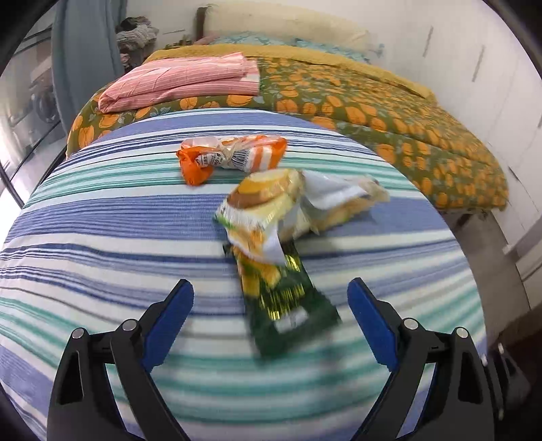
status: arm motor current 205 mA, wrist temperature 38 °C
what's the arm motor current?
205 mA
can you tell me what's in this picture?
a few crumpled, shiny wrappers are lying on a striped cloth, with black gripper fingers in front and folded fabric behind.
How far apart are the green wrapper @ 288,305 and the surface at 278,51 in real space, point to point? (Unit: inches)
42.3 inches
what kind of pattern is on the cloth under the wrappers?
it has stripes in white, blue and green.
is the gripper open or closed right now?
it's open
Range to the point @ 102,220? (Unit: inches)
6.1 inches
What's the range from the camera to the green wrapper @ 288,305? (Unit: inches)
4.8 inches
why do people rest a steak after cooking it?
resting helps the meat hold on to its juices when you cut it.
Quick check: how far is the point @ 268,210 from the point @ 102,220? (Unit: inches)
6.7 inches
